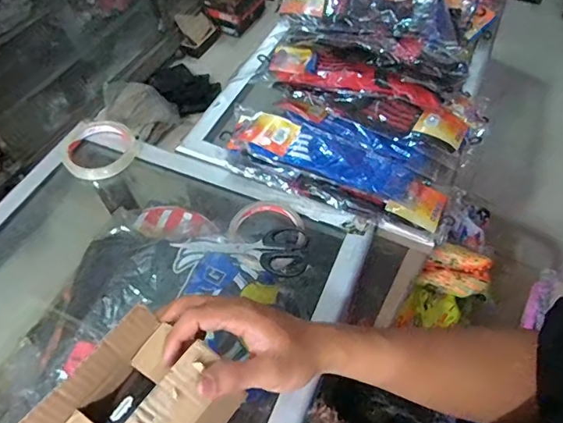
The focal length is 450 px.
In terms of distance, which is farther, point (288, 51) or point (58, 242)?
point (58, 242)

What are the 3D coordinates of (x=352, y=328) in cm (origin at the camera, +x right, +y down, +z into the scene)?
(7.0, 11.4, 44.4)

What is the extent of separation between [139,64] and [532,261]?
1876mm

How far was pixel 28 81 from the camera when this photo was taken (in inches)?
67.14

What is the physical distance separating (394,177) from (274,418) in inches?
12.21

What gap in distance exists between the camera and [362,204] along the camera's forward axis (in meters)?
0.55

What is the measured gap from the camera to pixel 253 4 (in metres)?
2.36

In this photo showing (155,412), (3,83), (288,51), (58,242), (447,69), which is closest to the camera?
(155,412)

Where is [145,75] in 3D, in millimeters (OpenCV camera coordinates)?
(-634, -642, 2142)

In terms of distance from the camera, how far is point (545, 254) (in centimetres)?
162.0

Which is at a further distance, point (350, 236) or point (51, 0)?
point (51, 0)

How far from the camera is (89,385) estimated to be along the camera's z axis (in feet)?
1.19

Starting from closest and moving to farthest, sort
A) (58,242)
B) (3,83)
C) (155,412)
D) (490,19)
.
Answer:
1. (155,412)
2. (490,19)
3. (3,83)
4. (58,242)

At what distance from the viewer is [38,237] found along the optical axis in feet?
7.64

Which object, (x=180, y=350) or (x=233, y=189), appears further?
(x=233, y=189)

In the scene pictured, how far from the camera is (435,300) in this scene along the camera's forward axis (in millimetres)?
1171

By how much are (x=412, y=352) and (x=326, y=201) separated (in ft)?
0.70

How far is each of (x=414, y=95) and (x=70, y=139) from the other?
47.8cm

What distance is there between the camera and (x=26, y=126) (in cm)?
171.5

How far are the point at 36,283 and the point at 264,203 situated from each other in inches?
88.28

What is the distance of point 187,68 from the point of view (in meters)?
2.28

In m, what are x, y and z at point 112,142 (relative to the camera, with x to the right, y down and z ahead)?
(-0.230, -0.096, 0.633)

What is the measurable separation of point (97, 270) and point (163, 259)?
0.09 meters
